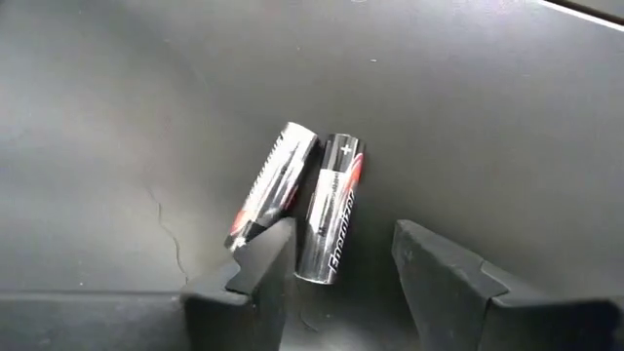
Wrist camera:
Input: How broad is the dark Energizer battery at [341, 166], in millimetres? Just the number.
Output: 14
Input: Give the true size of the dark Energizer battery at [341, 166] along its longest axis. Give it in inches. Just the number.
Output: 2.0
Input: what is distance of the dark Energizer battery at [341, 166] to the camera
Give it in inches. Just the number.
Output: 4.3
